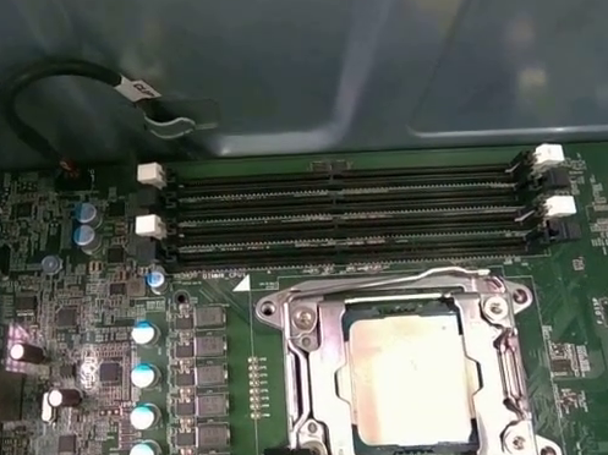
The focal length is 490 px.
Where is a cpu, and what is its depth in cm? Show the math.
Position in the image: (409, 373)
Edge pixels: (405, 316), (414, 445)
Span in the image = √((414 - 405)² + (445 - 316)²) = 129 px
True span ≈ 4.3 cm
Distance = focal length · true span / span in the image = 490 · 4.3 / 129 = 16.3 cm
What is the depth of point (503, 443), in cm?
16.2
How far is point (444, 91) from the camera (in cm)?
16.3
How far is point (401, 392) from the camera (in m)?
0.165
